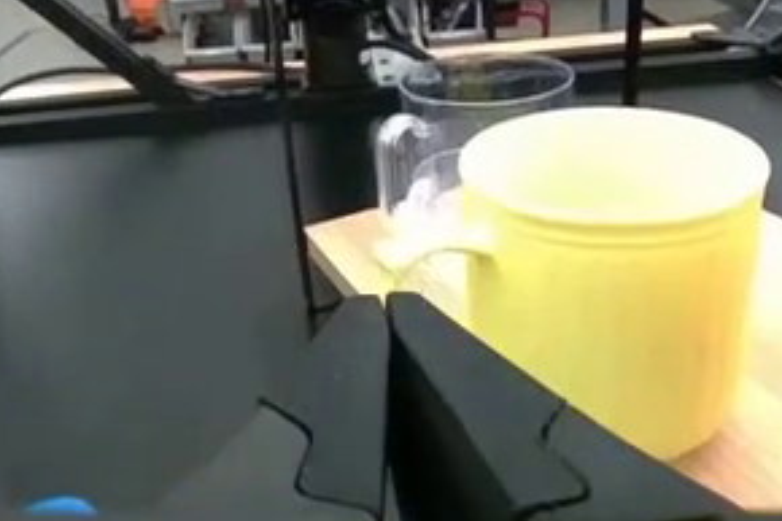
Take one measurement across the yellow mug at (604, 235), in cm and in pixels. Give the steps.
Physical size ≈ 8.7 cm
Edge pixels: (466, 146), (742, 325)
Size in the image = √((742 − 466)² + (325 − 146)²) = 329 px
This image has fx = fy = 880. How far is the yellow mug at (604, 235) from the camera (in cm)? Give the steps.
Distance = focal length × physical size / size in the image = 880 × 8.7 / 329 = 23.3 cm
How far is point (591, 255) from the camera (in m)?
0.214
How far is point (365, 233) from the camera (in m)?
0.423
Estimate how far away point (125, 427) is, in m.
0.377
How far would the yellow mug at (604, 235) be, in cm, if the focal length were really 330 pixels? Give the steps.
Distance = focal length × physical size / size in the image = 330 × 8.7 / 329 = 8.7 cm
